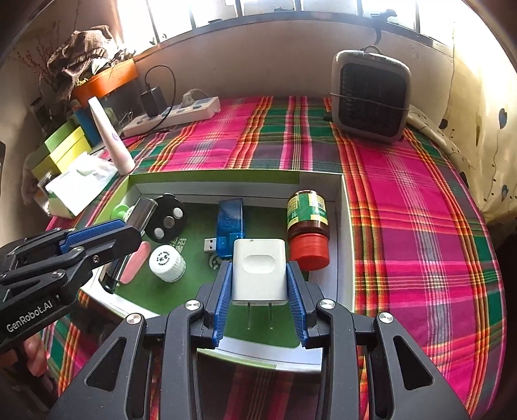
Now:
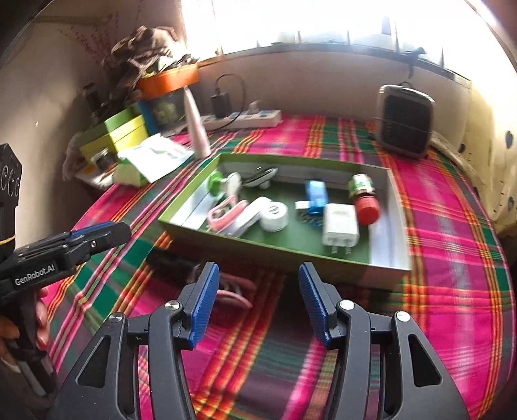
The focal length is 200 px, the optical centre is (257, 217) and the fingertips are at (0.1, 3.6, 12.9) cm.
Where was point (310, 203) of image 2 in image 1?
[221, 241]
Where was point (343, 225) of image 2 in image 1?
[264, 281]
